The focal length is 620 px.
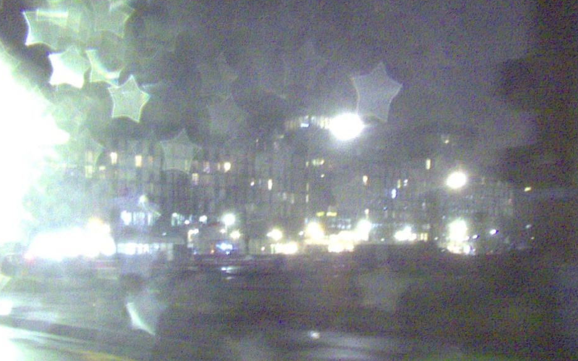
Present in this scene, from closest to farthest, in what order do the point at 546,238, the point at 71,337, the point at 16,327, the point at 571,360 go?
the point at 571,360
the point at 71,337
the point at 16,327
the point at 546,238

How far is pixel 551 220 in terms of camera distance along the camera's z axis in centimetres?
2011

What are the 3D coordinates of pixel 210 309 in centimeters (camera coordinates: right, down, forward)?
(-173, 276, 1332)

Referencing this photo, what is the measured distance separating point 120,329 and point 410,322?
5.05 m

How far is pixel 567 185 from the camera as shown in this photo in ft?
65.8

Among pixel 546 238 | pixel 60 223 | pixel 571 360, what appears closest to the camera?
pixel 571 360

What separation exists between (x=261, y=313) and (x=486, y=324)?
4.24m

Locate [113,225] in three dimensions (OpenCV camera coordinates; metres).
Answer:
(-21.26, 5.24, 72.58)

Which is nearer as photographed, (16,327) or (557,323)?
(557,323)

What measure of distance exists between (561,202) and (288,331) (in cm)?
1137

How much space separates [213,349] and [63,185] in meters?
59.9

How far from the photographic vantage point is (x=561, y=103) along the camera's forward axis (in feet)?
66.9

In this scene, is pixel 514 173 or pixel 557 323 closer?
pixel 557 323

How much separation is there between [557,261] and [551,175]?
250 centimetres

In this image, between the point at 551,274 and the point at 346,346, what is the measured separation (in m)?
10.8

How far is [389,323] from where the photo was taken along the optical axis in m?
11.1

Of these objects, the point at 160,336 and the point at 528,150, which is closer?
the point at 160,336

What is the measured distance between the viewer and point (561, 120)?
2036cm

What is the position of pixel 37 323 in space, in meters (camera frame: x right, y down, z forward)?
(-4.82, 2.66, 11.07)

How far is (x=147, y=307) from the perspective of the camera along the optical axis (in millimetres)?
16036

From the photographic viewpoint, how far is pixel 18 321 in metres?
11.4

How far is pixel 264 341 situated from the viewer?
41.0ft

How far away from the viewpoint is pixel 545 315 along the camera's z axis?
10.1 metres
